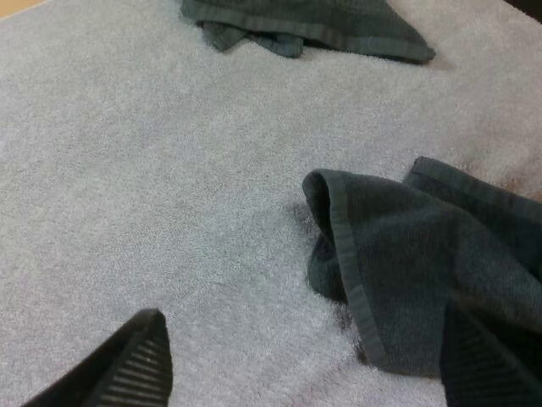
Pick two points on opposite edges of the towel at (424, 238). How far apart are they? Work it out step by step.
Actual size: about 18.3 cm
Edges: (419, 159), (433, 376)
Size in the image = sqrt((433 - 419)^2 + (376 - 159)^2) = 217 px
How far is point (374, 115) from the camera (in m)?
0.530
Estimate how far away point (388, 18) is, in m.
0.595
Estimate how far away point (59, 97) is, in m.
0.501
